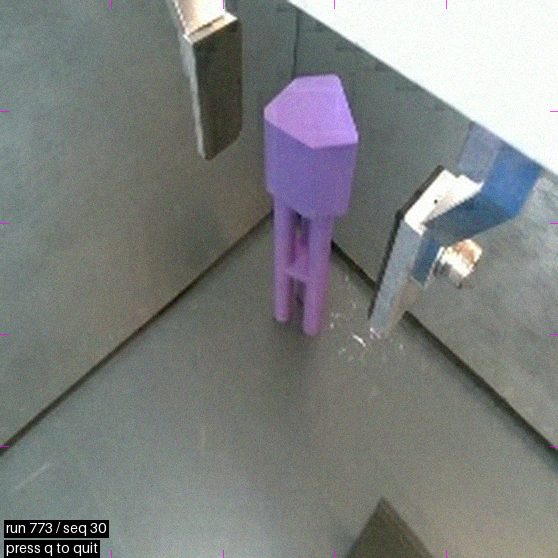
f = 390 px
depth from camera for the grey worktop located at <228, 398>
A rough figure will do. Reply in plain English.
The grey worktop located at <228, 398> has a depth from the camera of 30 cm.

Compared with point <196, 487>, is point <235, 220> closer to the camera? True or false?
False

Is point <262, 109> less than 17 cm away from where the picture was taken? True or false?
False

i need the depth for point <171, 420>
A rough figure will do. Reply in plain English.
Judging by eye, point <171, 420> is 29 cm from the camera.

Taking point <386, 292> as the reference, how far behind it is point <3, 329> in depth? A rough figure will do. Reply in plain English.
Seen from the camera, point <3, 329> lies further off than point <386, 292> by about 15 cm.

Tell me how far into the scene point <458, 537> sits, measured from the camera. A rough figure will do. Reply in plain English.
Along the camera's viewing axis, point <458, 537> is 26 cm out.

